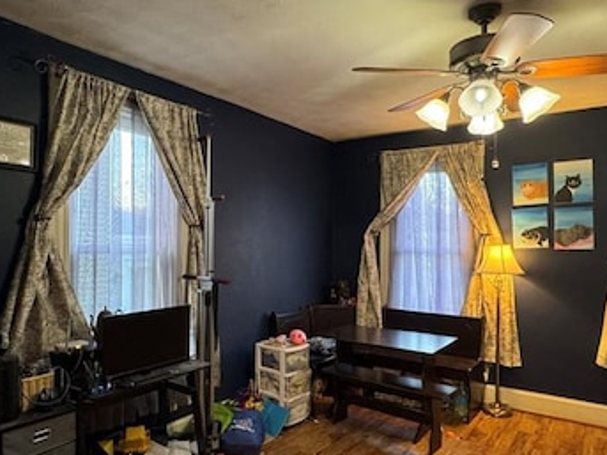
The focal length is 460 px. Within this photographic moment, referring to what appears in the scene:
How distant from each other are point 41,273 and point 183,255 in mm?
1048

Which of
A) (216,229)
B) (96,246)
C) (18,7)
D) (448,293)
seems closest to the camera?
(18,7)

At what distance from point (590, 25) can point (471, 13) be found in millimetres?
699

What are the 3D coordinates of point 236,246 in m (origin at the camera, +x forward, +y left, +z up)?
(3.83, 0.57, -0.17)

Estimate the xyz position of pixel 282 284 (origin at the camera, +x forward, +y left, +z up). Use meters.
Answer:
(4.36, 0.21, -0.55)

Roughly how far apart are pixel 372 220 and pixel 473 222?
1030mm

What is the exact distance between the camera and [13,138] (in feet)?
7.91

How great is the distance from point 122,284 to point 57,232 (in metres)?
0.55

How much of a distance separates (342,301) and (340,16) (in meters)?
3.08

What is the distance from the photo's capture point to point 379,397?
382cm

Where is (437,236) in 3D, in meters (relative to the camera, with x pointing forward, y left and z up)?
(4.55, -1.30, -0.10)

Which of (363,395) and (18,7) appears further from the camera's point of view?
(363,395)

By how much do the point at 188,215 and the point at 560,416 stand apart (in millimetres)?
3511

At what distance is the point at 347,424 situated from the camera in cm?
368

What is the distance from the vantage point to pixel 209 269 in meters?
3.38

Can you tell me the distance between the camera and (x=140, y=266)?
306cm

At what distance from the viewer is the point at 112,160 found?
290 centimetres

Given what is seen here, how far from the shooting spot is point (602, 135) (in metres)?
3.91

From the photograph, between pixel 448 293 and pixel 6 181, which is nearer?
pixel 6 181

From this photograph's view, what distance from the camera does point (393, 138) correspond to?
4878 mm

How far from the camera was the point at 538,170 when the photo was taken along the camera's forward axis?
412 centimetres

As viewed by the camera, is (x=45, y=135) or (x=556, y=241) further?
(x=556, y=241)

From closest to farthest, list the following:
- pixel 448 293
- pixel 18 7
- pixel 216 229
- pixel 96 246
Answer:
pixel 18 7 < pixel 96 246 < pixel 216 229 < pixel 448 293
